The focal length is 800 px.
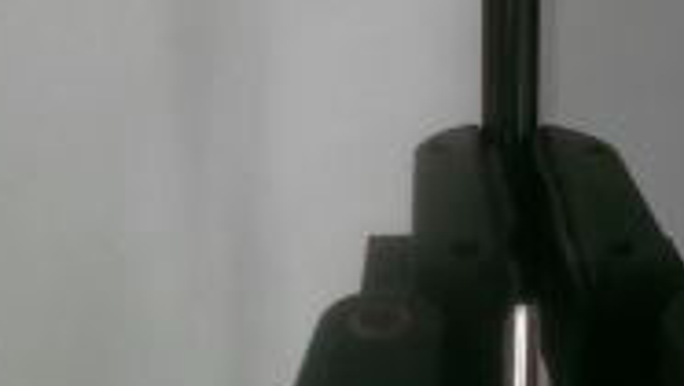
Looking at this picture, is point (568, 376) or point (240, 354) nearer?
point (568, 376)

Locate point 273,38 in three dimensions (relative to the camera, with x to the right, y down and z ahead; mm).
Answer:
(-15, -35, 183)

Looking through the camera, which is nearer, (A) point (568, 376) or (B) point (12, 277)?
(A) point (568, 376)

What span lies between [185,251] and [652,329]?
126mm

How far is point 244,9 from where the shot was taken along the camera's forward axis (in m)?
0.183

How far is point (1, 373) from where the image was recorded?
18.3 centimetres

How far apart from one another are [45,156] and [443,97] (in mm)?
89

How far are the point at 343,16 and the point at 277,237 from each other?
0.172 feet

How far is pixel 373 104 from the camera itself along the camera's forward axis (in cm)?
18.2

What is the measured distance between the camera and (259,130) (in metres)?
0.183

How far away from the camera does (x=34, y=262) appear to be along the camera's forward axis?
183 millimetres

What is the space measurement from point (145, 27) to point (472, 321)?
0.427 feet

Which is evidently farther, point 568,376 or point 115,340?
point 115,340

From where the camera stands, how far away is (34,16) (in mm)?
183

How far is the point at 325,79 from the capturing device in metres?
0.182

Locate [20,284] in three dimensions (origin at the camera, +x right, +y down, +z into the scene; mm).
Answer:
(-69, 19, 183)

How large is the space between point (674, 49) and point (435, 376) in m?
0.145

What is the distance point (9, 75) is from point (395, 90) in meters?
0.085

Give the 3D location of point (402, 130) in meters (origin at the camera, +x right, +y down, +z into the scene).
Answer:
(0.014, -0.014, 0.182)

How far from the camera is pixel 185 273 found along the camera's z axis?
182 millimetres

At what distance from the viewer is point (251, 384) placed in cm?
18.2
